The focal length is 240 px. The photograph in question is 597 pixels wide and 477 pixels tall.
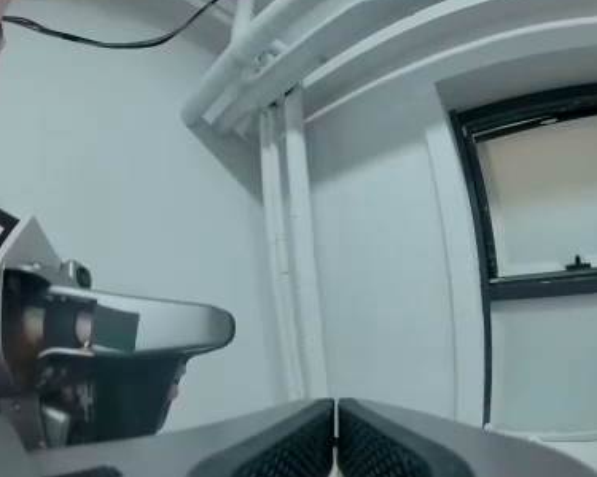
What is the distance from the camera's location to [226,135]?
1453 mm

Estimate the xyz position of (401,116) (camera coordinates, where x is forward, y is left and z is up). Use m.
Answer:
(0.938, -0.419, 0.531)

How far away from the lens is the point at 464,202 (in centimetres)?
74.7

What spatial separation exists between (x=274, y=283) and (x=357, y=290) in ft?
1.23

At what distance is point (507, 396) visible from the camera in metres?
0.71

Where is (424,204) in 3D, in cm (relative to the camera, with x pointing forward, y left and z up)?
(85.4, -47.4, 14.4)

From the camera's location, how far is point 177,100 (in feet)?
4.16

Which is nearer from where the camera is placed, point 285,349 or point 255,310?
point 285,349

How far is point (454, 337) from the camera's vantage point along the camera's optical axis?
71.9cm

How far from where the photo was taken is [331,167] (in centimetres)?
118.2

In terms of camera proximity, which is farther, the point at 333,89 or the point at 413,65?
the point at 333,89

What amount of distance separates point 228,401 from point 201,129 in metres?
1.49

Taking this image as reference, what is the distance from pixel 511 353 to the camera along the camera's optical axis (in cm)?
74.4

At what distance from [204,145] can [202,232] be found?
1.668 ft

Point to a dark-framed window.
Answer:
[569, 202]

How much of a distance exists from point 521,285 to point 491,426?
0.64 metres

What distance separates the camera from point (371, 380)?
0.94 m
